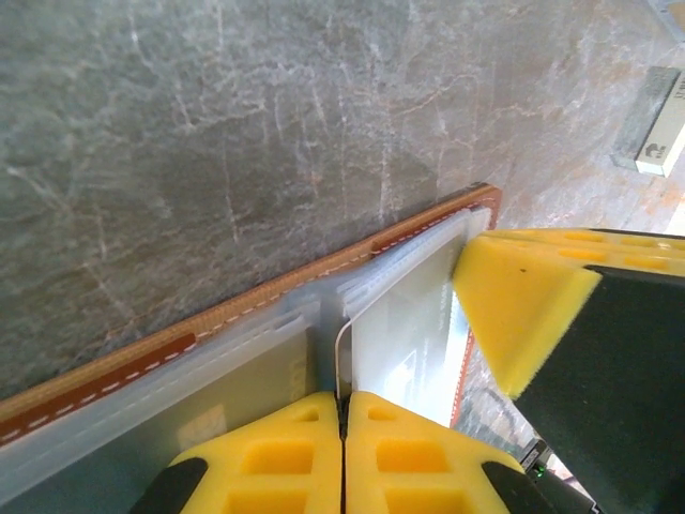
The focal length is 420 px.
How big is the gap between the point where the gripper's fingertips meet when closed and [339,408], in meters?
0.011

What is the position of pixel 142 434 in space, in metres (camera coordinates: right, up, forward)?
(-0.029, -0.026, 0.062)

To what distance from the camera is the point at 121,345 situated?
0.208ft

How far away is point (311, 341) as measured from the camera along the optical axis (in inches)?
3.30

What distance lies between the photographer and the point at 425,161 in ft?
0.327

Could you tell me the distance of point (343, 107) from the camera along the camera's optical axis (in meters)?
0.075

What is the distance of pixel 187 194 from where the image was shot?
0.061 metres

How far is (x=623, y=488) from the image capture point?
8.7cm

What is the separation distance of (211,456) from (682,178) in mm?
548

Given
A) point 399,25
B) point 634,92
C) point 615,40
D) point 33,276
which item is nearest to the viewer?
point 33,276

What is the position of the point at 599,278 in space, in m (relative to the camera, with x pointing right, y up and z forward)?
(0.052, -0.004, 0.082)

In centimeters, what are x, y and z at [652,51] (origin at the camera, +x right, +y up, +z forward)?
(14.4, 9.4, 19.1)

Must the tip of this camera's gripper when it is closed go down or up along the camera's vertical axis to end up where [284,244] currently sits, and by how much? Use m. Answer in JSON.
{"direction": "up", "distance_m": 0.037}

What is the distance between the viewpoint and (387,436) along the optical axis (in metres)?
0.071

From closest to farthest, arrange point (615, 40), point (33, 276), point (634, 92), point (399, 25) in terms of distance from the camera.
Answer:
point (33, 276) → point (399, 25) → point (615, 40) → point (634, 92)

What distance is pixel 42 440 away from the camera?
55 mm

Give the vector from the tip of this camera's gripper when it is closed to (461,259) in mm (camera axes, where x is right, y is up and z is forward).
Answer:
(34, 34, 27)

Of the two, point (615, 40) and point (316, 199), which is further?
point (615, 40)

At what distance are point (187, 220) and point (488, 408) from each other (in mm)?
228

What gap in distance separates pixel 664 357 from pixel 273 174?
0.079 meters

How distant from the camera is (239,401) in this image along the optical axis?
7.4 centimetres

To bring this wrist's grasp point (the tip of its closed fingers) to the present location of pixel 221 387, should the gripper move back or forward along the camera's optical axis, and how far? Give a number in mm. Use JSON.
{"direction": "back", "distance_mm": 23}

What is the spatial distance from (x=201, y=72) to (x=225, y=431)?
0.190 feet

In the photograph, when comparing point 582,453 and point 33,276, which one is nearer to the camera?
point 33,276

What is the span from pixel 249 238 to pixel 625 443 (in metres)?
0.085

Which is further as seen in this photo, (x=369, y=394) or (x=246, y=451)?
(x=369, y=394)

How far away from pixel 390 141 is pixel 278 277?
3.7cm
